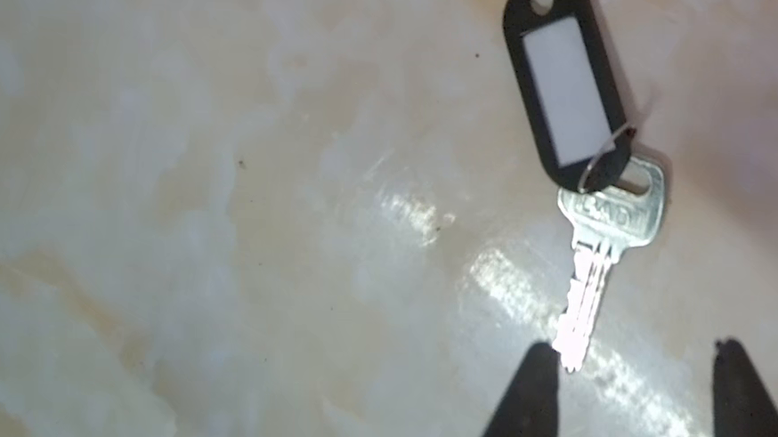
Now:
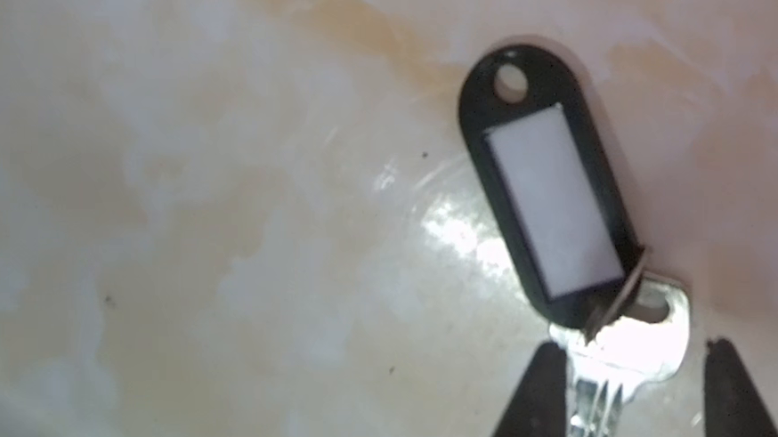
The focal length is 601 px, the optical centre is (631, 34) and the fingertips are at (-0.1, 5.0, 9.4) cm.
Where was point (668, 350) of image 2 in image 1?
[649, 215]
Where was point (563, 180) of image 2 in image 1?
[575, 74]
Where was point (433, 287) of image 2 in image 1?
[475, 158]
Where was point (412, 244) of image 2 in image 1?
[462, 123]
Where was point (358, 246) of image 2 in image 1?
[424, 124]
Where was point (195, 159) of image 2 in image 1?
[316, 55]
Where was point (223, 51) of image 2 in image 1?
out of view
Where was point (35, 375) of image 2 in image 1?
[180, 221]
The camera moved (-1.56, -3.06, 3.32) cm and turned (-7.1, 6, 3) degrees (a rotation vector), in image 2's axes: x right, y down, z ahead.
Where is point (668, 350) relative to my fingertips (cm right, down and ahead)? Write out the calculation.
Match in image 1: (649, 215)
Lens distortion: small
Without the rotation = (649, 215) rotated by (7.1, -6, -3) degrees = (594, 137)
Disparity in y = 137 - 350 = -213 px
Pixels from centre = 137 - 34 = 103 px
Depth = (focal length × move down - pixels from centre × move ahead) / disparity = (601 × (-3.06) - 103 × 3.32) / (-213) = (-1839.06 - 341.96) / (-213) = -2181.02 / (-213) = 10.2 cm
Right of the camera ≈ 0.6 cm
Down from the camera ≈ 5.0 cm
Offset = (right, down, depth) - fingertips = (0.6, 5.0, 10.2) - (-0.1, 5.0, 9.4) = (0.7, 0.0, 0.8) cm
Between the fingers? maybe
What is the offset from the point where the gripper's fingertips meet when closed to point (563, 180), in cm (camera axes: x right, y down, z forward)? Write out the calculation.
Match in image 1: (575, 74)
Lens distortion: small
Without the rotation = (575, 74) rotated by (7.1, -6, -3) degrees = (511, 4)
Disparity in y = 4 - 180 = -176 px
Pixels from centre = 4 - 34 = -30 px
Depth = (focal length × move down - pixels from centre × move ahead) / disparity = (601 × (-3.06) - (-30) × 3.32) / (-176) = (-1839.06 - (-99.6)) / (-176) = -1739.46 / (-176) = 9.9 cm
Right of the camera ≈ -1.1 cm
Down from the camera ≈ 2.2 cm
Offset = (right, down, depth) - fingertips = (-1.1, 2.2, 9.9) - (-0.1, 5.0, 9.4) = (-1.0, -2.8, 0.5) cm
Between the fingers? no
